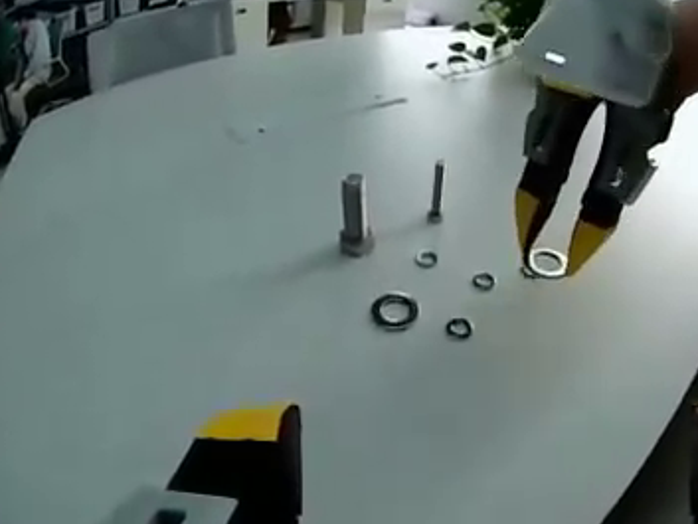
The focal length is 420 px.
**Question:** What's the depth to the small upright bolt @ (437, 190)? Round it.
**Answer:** 0.37 m

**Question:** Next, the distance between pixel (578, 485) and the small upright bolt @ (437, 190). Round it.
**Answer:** 0.27 m

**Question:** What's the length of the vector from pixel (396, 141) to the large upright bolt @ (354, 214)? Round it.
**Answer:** 0.24 m

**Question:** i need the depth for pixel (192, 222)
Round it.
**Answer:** 0.41 m

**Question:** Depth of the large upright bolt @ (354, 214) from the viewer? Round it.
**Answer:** 0.34 m

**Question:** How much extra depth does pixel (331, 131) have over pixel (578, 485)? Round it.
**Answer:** 0.38 m

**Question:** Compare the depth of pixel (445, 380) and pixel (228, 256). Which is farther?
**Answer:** pixel (228, 256)

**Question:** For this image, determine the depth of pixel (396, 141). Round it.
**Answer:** 0.53 m

